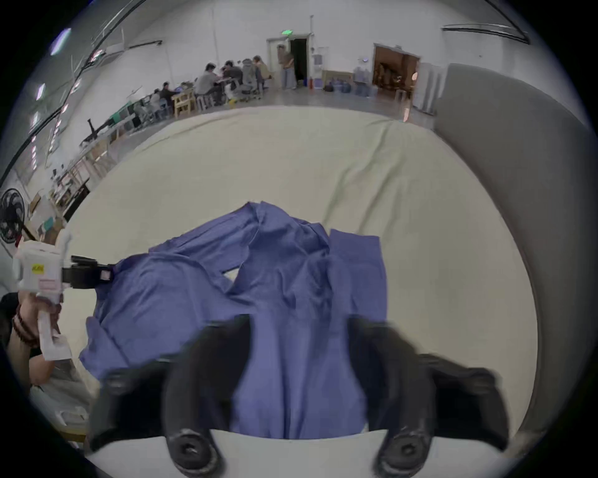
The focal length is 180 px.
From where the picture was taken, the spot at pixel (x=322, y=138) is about 0.531 m away.
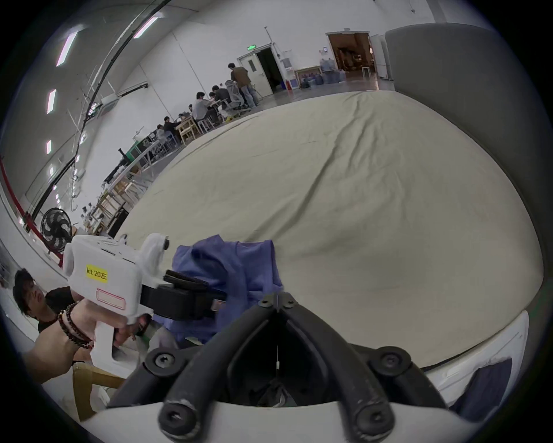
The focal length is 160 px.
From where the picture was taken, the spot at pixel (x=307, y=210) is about 0.328 m away.
